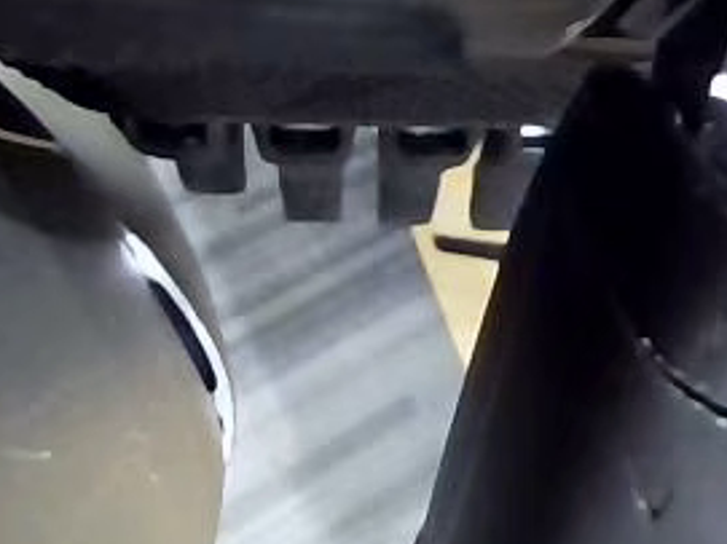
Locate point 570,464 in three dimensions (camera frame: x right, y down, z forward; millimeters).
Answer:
(14, 13, 53)

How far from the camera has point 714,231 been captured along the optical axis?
1.78 inches

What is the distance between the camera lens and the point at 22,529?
0.300ft

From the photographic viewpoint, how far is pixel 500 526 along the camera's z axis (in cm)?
6.0

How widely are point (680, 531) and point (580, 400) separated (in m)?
0.011

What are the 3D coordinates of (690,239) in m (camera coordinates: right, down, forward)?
(0.019, -0.002, 0.046)

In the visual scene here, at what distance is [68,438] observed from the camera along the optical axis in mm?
100

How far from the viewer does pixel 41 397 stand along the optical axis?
3.88 inches

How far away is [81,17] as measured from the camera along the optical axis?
5.8 cm

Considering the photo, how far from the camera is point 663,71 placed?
5.5cm

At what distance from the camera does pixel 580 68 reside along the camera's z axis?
0.065 m

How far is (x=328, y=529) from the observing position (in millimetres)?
826

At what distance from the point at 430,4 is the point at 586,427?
0.029m

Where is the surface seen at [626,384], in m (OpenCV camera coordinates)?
(0.017, 0.007, 0.050)
